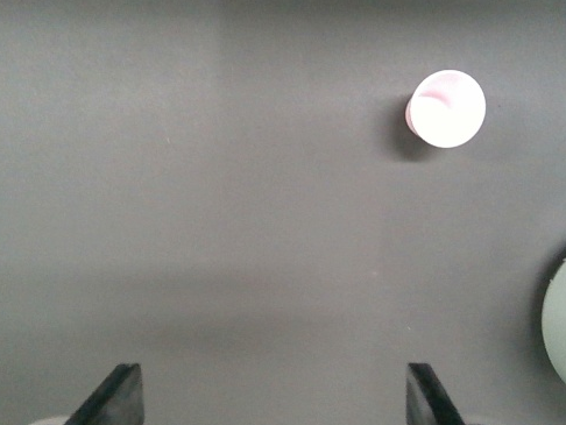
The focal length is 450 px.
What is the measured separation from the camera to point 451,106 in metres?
0.485

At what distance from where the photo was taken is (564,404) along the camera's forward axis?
57.5 cm

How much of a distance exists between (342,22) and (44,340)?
57.0 cm

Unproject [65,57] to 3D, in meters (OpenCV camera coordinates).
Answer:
(-0.269, -0.192, 0.566)

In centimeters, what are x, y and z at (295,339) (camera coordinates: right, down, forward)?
(1.6, 16.7, 59.1)

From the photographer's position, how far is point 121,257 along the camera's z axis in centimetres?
59.4

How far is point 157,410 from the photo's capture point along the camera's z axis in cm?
62.0

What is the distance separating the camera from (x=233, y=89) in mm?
555

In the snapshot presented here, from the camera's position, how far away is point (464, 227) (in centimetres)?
55.6

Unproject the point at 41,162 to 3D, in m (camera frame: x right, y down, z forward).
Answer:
(-0.310, -0.064, 0.586)

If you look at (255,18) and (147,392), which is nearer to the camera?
(255,18)

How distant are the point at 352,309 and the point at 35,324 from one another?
0.429 metres

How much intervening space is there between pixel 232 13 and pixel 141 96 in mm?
150

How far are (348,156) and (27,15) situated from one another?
0.432 meters

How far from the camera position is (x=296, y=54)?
1.785 feet

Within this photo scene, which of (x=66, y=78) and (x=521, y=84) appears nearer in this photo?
(x=521, y=84)

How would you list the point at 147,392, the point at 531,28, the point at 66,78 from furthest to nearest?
the point at 147,392 > the point at 66,78 > the point at 531,28

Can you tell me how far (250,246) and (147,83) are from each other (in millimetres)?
239

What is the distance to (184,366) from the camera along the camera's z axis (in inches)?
23.93

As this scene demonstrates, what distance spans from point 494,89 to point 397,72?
117 millimetres

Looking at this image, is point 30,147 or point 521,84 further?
point 30,147

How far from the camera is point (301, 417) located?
0.605 metres

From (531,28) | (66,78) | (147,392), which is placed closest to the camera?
(531,28)
